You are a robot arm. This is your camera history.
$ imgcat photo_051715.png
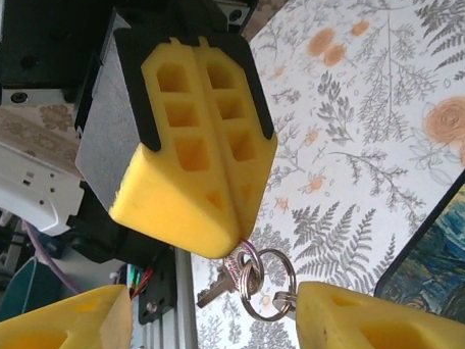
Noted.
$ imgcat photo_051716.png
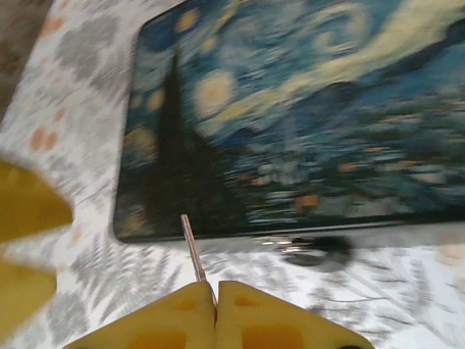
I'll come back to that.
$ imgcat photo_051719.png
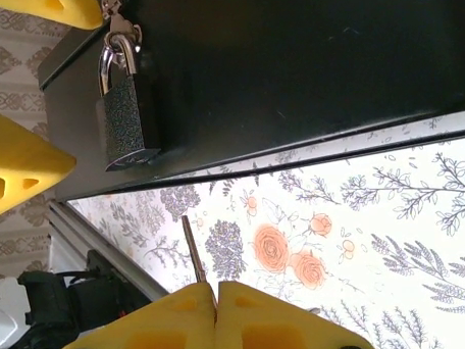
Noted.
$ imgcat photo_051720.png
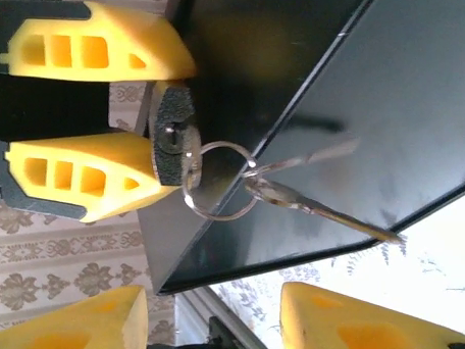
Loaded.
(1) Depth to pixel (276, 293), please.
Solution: 17.8 in.
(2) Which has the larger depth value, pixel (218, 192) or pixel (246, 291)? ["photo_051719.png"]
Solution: Pixel (218, 192).
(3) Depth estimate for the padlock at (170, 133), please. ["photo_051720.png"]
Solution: 4.7 in.
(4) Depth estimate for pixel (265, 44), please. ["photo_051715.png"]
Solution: 23.2 in.
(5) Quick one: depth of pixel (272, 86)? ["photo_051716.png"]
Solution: 8.7 in.
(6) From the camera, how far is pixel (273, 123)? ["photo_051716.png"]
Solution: 8.5 in.
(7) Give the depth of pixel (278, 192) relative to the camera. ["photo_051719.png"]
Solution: 13.2 in.
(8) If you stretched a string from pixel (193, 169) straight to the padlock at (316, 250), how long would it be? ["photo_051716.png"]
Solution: 3.3 in.
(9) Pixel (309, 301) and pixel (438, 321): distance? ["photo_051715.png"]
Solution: 0.9 in.
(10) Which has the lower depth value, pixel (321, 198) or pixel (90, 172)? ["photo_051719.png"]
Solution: Pixel (90, 172).
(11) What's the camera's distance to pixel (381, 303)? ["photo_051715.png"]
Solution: 3.2 in.
